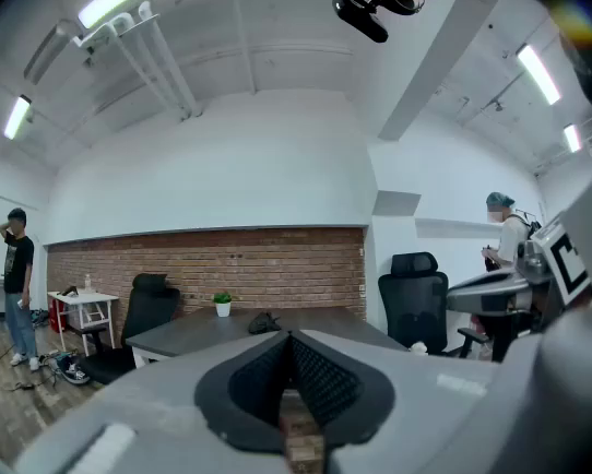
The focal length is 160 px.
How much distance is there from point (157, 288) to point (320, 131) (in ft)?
6.570

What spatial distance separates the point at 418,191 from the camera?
3.685 feet

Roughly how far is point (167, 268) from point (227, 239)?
64.6cm

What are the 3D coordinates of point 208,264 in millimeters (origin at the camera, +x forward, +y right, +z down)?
(1265, -742, 235)

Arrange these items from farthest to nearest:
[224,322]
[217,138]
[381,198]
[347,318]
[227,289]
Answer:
[217,138] > [227,289] > [381,198] > [347,318] > [224,322]

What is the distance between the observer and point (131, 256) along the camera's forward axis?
47.98 inches

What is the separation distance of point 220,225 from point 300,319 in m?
0.904

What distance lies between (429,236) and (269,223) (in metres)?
1.479

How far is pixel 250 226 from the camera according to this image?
1.226 m

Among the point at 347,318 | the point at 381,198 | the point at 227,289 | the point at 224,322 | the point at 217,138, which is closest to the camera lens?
the point at 224,322

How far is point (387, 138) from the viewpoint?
47.39 inches

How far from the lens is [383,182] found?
1111 millimetres

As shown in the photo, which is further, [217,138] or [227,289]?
[217,138]

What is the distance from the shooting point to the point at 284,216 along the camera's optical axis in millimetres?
1238

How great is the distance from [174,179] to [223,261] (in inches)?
36.13

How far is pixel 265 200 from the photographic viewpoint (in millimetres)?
1257

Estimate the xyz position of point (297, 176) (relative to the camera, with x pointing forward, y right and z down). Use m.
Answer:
(1.314, 0.017, -0.499)

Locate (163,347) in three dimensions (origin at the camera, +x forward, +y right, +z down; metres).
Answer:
(0.448, -0.514, 0.436)

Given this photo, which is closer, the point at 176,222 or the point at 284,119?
the point at 176,222

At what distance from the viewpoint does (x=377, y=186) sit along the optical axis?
1102 millimetres

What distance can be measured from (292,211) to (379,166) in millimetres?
753

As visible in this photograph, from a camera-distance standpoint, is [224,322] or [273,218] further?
[273,218]

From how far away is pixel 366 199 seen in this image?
4.205ft
